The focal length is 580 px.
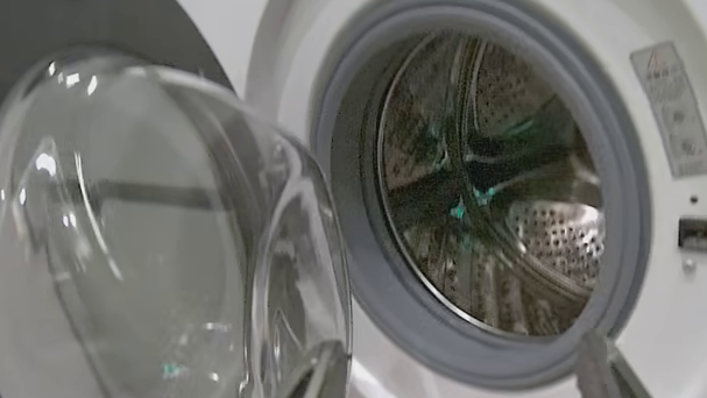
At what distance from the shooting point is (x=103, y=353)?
28.2cm

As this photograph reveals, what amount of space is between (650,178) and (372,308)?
316mm

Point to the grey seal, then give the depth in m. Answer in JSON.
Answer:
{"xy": [347, 182], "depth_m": 0.583}

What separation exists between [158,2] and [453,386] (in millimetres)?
410

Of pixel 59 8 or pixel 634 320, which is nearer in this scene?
pixel 59 8

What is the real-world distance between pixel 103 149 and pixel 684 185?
323mm

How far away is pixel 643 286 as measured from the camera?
0.37 m

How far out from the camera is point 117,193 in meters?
0.29

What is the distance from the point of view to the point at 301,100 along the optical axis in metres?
0.55

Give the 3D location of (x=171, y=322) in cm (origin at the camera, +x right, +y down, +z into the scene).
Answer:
(-9.4, 6.6, 31.2)

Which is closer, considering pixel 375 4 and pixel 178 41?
pixel 178 41

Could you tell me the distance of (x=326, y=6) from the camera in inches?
19.51

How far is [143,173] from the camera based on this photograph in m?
0.30

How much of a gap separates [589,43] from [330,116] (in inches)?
9.89

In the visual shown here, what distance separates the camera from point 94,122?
0.941ft

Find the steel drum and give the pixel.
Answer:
(493,193)

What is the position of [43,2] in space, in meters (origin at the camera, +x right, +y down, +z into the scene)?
(-0.130, -0.082, 0.275)

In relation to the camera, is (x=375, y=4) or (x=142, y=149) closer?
(x=142, y=149)

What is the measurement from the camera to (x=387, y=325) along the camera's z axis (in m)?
0.57
